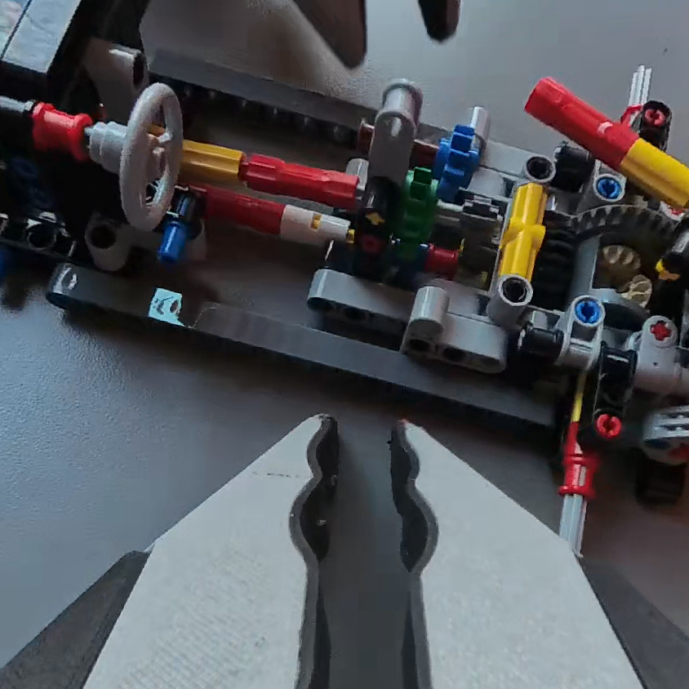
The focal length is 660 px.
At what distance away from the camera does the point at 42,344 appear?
0.157m

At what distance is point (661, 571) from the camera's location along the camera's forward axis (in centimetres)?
14.2

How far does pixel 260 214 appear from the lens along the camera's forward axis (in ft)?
0.535

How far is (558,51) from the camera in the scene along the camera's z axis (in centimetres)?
21.3

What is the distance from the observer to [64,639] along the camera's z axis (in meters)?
0.075

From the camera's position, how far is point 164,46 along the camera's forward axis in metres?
0.200

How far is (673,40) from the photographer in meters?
0.219
